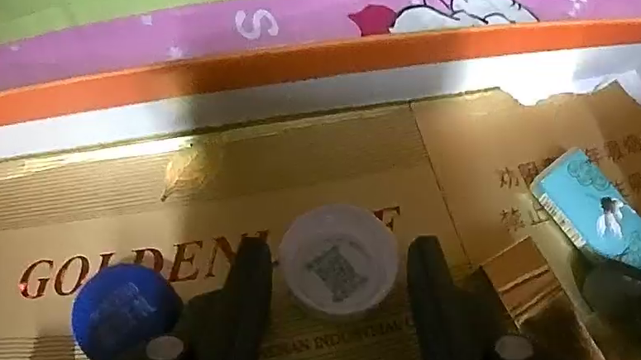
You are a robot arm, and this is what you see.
Query: If the robot picked up the blue cap at (126, 305), would it need to carry it left or right to reach the white cap at (337, 257)?
[a] left
[b] right
Result: [b] right
Query: Check this for me: is the white cap at (337, 257) wider than 2cm?
[a] Yes
[b] No
Result: [a] Yes
